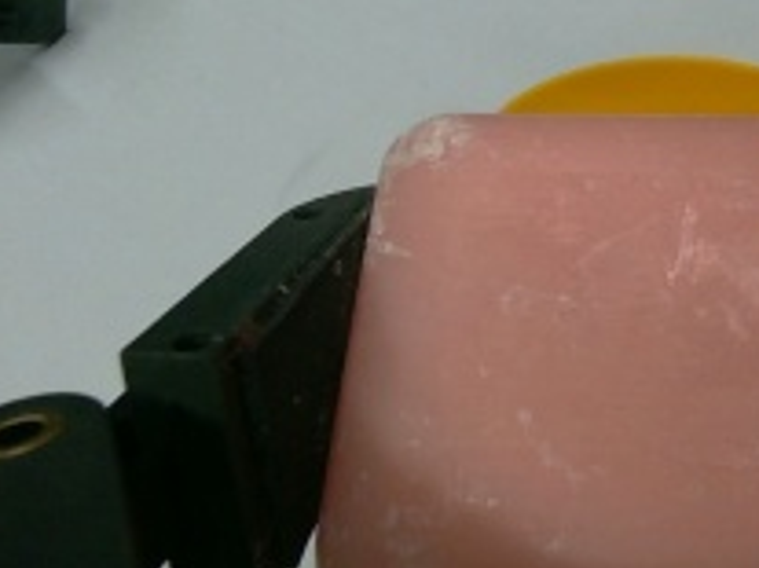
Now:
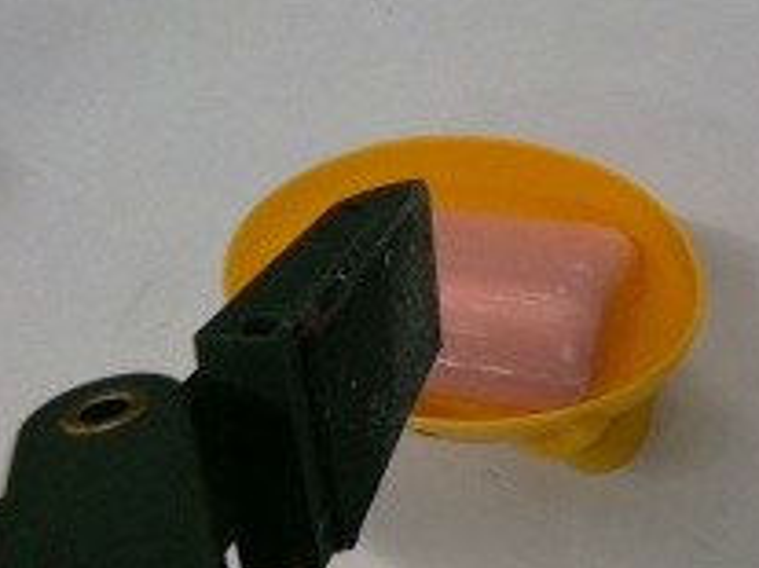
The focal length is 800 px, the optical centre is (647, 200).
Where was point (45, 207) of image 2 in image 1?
[198, 43]
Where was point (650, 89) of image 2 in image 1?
out of view
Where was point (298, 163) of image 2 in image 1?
[490, 46]
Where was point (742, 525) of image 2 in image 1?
out of view
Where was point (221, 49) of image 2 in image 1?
out of view
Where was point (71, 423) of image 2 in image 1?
on the gripper
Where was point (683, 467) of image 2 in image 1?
out of view
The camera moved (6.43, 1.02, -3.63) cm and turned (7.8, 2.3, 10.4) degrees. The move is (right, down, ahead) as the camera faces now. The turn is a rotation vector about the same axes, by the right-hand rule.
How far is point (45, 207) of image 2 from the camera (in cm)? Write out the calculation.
In image 1: (198, 43)
Lens distortion: small
Corrected for the turn = (198, 43) rotated by (-7.8, -2.3, -10.4) degrees = (148, 238)
Shift in x = 148 - 45 = 103 px
Pixels from centre = 148 - 647 = -499 px
Depth = (focal length * move right - pixels from centre * move ahead) / shift = (800 * 6.43 - (-499) * (-3.63)) / 103 = (5144 - 1811.37) / 103 = 3332.63 / 103 = 32.4 cm
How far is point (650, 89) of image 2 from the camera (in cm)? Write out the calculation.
In image 1: out of view, so can't triangulate
Depth by eye: about 28.5 cm
